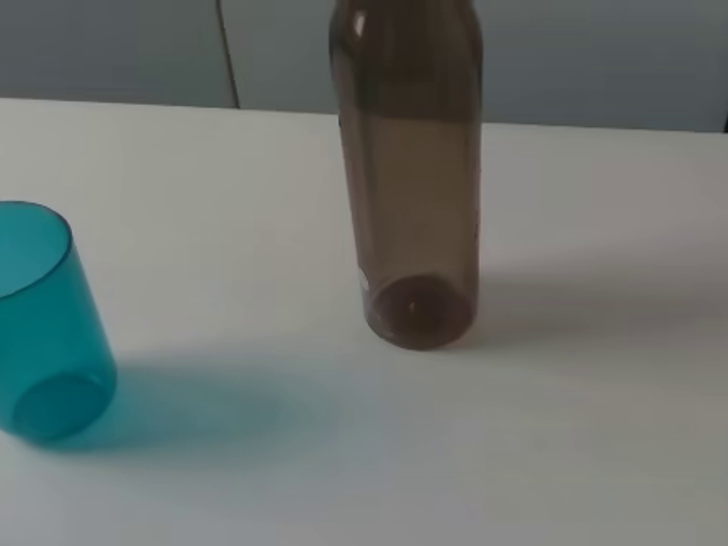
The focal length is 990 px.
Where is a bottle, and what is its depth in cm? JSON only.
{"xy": [404, 56], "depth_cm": 39.6}
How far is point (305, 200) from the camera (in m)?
0.603
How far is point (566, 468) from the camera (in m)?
0.469
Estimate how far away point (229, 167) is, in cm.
61.9
